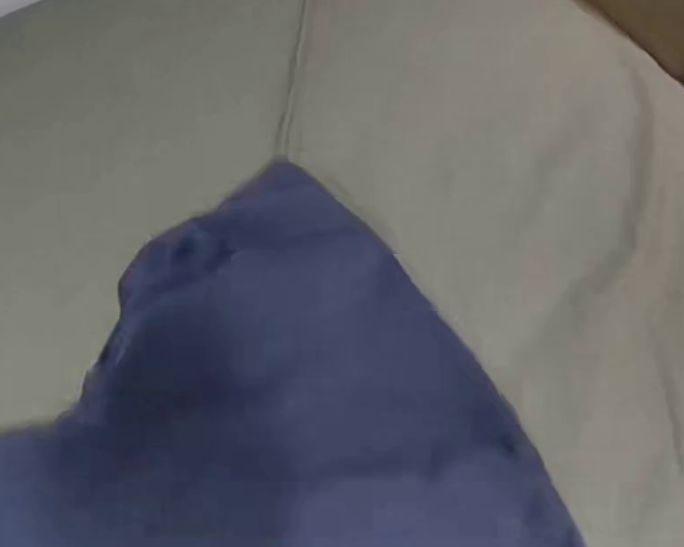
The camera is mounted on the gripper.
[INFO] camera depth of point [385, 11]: 48 centimeters
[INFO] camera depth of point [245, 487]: 20 centimeters
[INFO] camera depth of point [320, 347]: 24 centimeters
